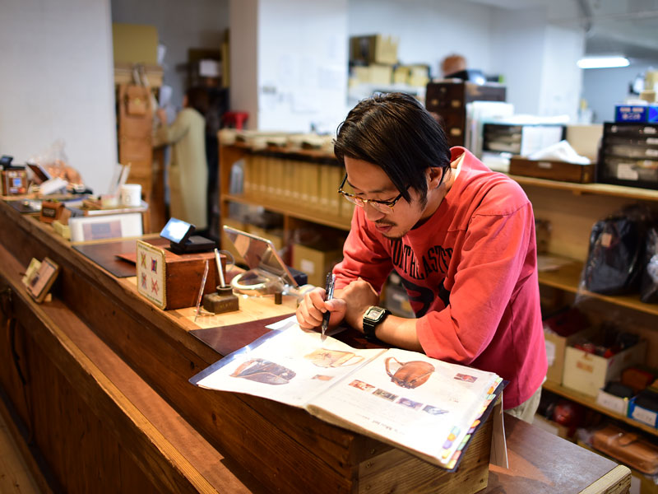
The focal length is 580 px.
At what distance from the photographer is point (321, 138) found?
165 inches

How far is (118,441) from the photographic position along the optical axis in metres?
1.54

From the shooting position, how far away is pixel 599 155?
2.71 metres

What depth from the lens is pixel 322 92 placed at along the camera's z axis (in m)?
6.00

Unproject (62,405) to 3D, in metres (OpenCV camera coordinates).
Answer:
(-0.97, 0.58, 2.12)

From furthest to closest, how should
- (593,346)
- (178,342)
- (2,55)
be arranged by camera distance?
1. (2,55)
2. (593,346)
3. (178,342)

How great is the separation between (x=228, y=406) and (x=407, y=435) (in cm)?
54

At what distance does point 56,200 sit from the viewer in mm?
2791

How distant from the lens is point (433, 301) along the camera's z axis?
1430 millimetres

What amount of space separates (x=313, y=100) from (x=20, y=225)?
12.0ft

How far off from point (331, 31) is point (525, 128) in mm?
3330

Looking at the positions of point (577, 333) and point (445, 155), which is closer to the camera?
point (445, 155)

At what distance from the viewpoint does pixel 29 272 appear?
250 centimetres

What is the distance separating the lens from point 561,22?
303 inches

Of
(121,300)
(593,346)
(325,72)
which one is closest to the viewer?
(121,300)

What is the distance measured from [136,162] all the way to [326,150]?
114 inches

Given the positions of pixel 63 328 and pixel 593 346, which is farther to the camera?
pixel 593 346

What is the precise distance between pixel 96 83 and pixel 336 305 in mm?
4716

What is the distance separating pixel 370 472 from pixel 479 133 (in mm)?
2842

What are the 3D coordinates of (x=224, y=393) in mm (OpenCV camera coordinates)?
(-226, 315, 1256)

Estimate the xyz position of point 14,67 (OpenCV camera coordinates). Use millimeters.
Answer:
(-2606, -1482, 4816)

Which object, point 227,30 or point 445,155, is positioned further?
point 227,30

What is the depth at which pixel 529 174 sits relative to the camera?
115 inches
